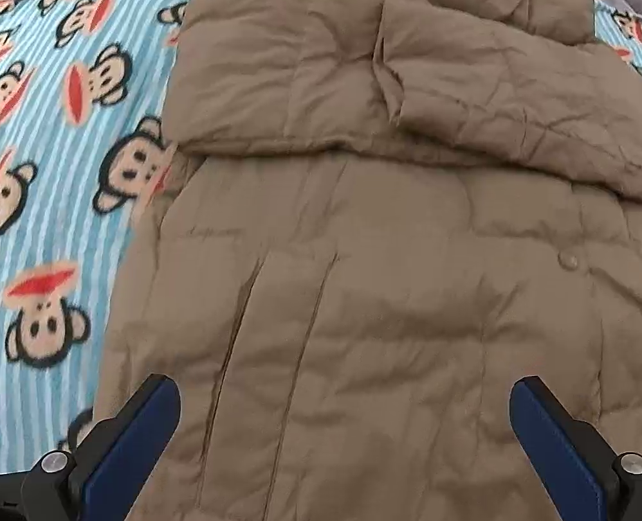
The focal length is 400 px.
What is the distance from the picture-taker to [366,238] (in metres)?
0.216

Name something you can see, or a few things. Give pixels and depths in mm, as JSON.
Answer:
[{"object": "tan quilted puffer jacket", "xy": [404, 275], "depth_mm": 206}]

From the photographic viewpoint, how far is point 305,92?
239mm

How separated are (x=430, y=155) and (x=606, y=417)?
0.665ft

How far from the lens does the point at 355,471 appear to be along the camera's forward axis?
17.4 cm

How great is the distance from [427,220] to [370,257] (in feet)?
0.139

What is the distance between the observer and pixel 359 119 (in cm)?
23.8

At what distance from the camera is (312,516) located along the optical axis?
0.165 meters

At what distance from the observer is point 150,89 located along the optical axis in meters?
0.270

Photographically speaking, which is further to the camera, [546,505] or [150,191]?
[150,191]

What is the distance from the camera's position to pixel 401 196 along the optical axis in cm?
22.8

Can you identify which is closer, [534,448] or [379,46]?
[534,448]

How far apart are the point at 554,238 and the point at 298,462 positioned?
0.204 metres

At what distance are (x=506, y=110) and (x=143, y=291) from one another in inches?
9.92

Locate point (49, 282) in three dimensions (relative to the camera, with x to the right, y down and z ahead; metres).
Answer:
(-0.186, 0.015, 0.224)

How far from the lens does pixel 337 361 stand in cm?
19.4

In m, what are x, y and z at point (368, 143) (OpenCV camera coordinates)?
(0.029, -0.072, 0.235)

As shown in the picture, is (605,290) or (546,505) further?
(605,290)
